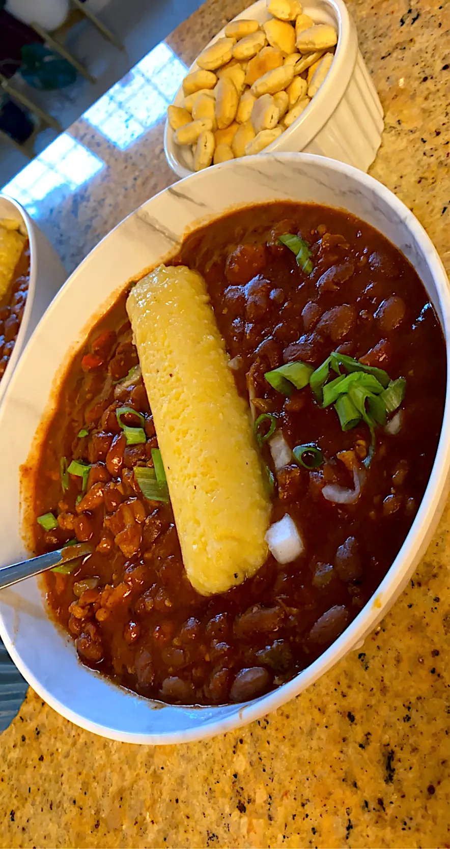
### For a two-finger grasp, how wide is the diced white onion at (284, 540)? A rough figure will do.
Edge to edge, the diced white onion at (284, 540) spans 1 cm.

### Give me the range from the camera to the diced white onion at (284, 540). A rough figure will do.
The distance from the camera to the diced white onion at (284, 540) is 24 cm.

